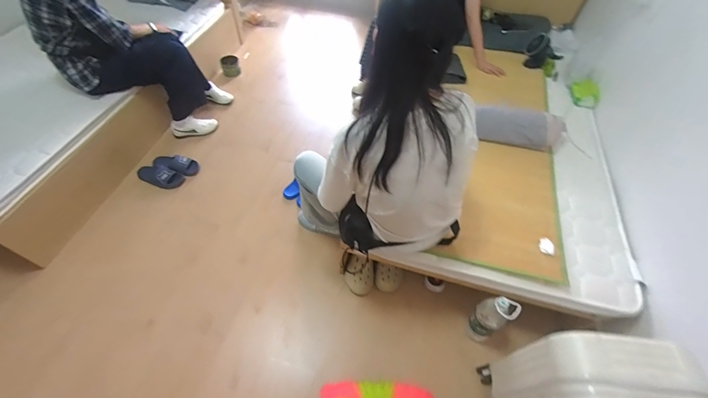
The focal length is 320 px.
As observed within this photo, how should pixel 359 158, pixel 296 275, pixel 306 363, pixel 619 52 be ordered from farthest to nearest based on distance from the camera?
1. pixel 619 52
2. pixel 296 275
3. pixel 306 363
4. pixel 359 158

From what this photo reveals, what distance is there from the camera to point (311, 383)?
1.379m

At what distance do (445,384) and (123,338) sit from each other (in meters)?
1.445

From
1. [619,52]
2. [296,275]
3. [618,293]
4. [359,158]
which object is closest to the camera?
[359,158]

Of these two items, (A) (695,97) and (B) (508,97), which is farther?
(B) (508,97)

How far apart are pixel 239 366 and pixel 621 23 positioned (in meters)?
2.781

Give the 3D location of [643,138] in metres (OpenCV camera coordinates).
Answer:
(1.373, -0.288, 1.519)

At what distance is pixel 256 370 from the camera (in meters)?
1.385

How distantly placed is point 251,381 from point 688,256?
1712 millimetres

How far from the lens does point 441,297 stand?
61.49 inches

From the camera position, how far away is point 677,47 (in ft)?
4.983

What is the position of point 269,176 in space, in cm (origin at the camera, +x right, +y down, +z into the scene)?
(-54.2, -14.2, 205.3)

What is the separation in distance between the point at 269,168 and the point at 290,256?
27.37 inches

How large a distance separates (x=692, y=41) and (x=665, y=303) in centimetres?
119.5

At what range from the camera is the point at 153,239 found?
1.834 m

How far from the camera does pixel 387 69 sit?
2.644 feet

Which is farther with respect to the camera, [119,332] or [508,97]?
[508,97]

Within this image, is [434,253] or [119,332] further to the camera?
[119,332]

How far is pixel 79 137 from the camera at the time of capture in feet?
5.539

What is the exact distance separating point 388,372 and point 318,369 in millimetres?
309

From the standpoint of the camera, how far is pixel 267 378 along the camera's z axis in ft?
4.517

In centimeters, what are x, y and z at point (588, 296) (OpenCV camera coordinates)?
(90.1, 37.5, 123.0)

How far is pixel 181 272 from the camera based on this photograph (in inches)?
65.37
